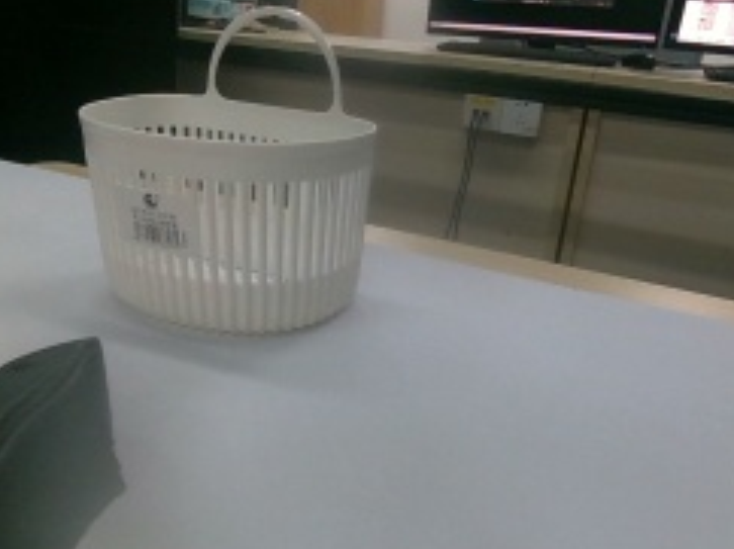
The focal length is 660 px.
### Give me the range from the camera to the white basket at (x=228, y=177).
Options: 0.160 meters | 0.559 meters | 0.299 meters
0.299 meters

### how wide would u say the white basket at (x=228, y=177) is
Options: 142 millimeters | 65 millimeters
142 millimeters

